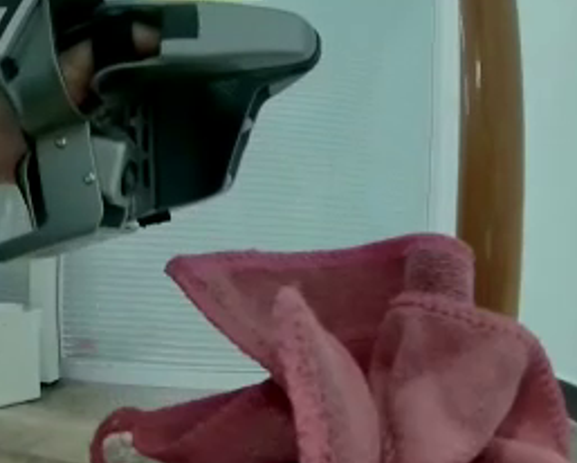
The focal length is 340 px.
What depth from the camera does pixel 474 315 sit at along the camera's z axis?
82mm

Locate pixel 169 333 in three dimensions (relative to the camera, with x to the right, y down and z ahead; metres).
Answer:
(-0.325, 0.260, 0.898)

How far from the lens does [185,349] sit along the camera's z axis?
0.889m

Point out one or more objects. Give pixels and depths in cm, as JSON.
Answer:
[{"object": "red cloth", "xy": [389, 371], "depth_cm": 8.7}]

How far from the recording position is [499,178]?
12.9 centimetres

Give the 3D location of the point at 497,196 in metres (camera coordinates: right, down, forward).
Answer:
(0.088, -0.018, 0.128)

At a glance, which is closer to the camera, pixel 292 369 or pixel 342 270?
pixel 292 369

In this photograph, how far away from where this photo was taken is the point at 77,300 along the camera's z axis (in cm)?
93.0

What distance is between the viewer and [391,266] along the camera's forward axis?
10.3cm

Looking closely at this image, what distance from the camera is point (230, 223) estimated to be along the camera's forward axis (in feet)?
3.022

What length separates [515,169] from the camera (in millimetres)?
129

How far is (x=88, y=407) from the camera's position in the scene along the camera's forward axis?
0.689 m

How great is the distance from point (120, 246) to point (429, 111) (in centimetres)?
93.3

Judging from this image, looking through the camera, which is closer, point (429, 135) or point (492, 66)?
point (492, 66)

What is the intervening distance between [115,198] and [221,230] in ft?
2.458

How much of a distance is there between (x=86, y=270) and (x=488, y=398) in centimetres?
106.7

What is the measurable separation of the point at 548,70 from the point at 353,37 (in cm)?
57.3

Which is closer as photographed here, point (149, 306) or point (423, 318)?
point (423, 318)
